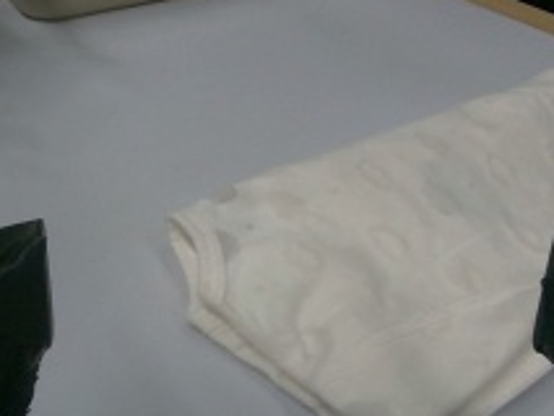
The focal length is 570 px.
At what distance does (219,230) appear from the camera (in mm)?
242

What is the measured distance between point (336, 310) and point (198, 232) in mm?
68

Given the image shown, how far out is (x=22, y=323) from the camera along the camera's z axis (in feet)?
0.234

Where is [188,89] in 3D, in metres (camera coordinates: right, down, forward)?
(-0.059, -0.078, 0.372)

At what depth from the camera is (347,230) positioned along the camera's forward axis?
247mm

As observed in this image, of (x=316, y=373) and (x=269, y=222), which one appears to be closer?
(x=316, y=373)

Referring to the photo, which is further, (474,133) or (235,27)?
(235,27)

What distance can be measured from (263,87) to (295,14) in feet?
0.428

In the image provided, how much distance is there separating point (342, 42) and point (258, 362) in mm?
301

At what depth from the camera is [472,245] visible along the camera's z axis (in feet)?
0.812

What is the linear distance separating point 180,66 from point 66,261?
19.6 cm

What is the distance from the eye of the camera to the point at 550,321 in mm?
90

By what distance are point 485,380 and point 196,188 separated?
0.165m

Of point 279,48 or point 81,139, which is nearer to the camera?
point 81,139

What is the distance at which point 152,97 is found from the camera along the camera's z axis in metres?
0.361

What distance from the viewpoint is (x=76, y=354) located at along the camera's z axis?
0.691 feet

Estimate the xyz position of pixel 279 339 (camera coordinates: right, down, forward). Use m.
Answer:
(0.001, 0.048, 0.206)

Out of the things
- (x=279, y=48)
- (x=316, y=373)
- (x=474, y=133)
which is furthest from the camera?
(x=279, y=48)

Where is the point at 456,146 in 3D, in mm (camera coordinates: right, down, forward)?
(89, -30, 290)

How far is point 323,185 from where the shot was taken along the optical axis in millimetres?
260

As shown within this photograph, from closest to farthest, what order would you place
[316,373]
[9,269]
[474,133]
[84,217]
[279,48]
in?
[9,269] < [316,373] < [84,217] < [474,133] < [279,48]

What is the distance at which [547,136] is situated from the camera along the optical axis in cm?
30.9

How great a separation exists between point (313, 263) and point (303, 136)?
12.6 centimetres
